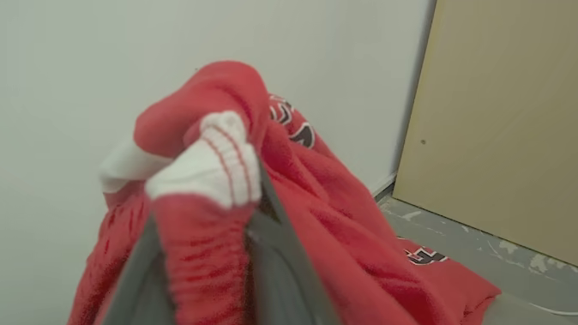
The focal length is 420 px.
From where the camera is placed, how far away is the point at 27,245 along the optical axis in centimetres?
41.7

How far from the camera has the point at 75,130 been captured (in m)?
0.420

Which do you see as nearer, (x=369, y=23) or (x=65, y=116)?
(x=65, y=116)

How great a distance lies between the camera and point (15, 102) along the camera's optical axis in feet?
1.166

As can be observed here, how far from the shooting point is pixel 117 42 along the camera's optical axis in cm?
42.8

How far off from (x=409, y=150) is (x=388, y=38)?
1.601 feet

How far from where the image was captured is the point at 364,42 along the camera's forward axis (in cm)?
94.8

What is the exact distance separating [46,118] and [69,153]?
0.165 ft

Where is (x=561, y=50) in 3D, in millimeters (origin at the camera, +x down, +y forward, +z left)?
(-276, 1139, -650)

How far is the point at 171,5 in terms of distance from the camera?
47.6 centimetres

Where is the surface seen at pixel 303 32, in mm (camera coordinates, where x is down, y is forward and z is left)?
(-226, 736, -24)

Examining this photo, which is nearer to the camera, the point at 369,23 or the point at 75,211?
the point at 75,211

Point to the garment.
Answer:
(362, 270)

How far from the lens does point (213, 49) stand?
1.834 ft

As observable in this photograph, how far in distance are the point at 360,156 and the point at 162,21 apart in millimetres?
757

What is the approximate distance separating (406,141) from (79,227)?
1144mm

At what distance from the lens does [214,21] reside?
0.546 metres
